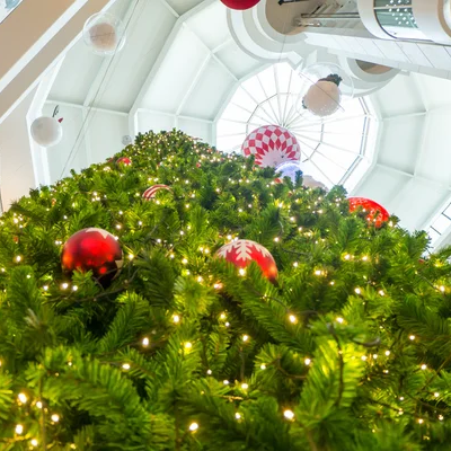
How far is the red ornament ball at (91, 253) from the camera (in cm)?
130.6
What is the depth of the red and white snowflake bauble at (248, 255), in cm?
131.6
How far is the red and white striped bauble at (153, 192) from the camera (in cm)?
273.8
